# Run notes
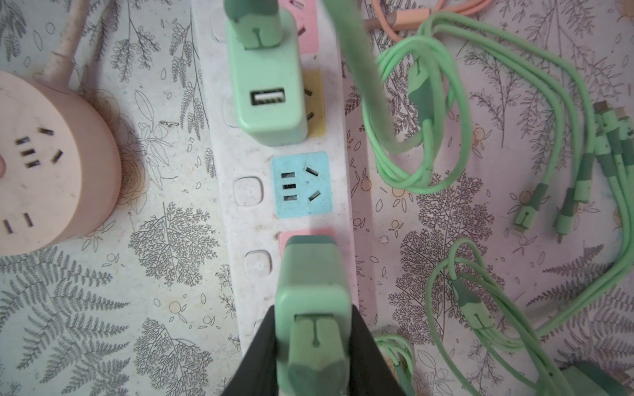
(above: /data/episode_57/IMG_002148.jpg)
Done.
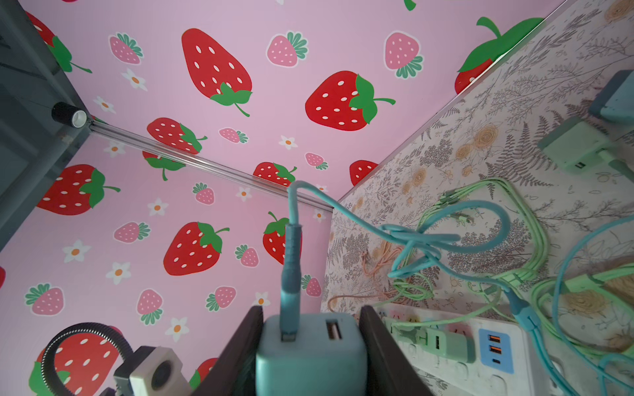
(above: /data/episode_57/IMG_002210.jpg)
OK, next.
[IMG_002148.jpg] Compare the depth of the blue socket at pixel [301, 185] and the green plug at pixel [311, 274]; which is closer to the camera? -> green plug
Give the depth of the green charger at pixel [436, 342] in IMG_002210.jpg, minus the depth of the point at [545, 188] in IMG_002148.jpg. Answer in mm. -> 107
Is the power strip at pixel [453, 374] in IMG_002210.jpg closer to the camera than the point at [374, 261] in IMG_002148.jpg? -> No
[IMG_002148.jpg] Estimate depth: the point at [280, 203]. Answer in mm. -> 131
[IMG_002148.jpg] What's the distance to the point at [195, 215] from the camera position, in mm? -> 161
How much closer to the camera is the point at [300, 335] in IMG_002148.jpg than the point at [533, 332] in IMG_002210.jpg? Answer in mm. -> 156
